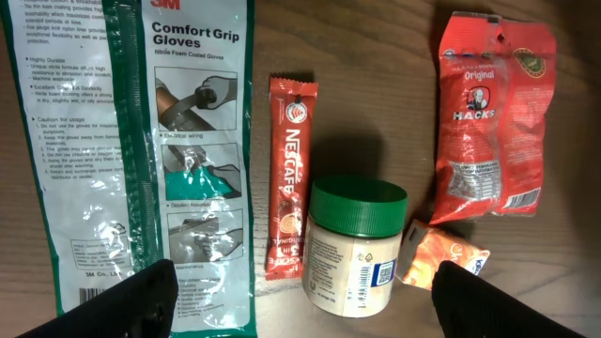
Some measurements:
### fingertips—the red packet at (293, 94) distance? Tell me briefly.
14.3 centimeters.

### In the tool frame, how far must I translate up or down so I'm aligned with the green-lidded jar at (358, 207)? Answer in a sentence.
Move 2.8 centimeters down.

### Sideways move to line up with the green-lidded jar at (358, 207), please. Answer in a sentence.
I'd say 3.4 centimeters to the right.

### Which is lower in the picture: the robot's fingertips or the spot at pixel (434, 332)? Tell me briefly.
The spot at pixel (434, 332) is lower in the picture.

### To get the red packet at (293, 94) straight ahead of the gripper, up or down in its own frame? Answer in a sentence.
It's up in the gripper's frame.

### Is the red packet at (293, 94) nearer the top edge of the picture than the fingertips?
Yes.

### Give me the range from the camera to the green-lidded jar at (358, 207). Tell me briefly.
About 18.2 centimeters from the camera.

